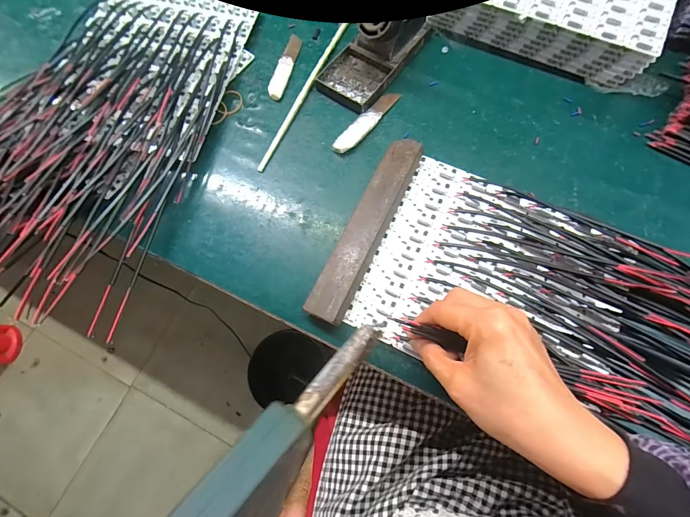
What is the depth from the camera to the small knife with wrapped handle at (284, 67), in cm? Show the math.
Edge pixels: (298, 36), (271, 99)
True size across the line of sight ≈ 8.4 cm
Apparent size = √((298 − 271)² + (99 − 36)²) = 69 px
Focal length ≈ 320 px
Distance from the camera = focal length × true size / apparent size = 320 × 8.4 / 69 = 39.0 cm
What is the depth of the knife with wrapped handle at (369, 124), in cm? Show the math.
Edge pixels: (335, 152), (394, 93)
True size across the line of sight ≈ 9.4 cm
Apparent size = √((394 − 335)² + (152 − 93)²) = 83 px
Distance from the camera = focal length × true size / apparent size = 320 × 9.4 / 83 = 36.2 cm
